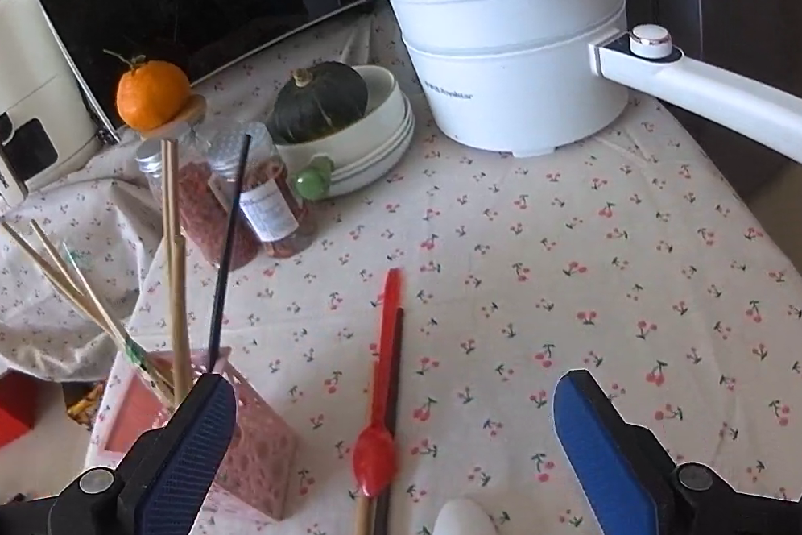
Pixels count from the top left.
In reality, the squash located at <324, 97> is 10.0cm wide.
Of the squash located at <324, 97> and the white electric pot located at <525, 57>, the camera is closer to the white electric pot.
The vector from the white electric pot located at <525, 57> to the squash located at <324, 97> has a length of 19.5cm.
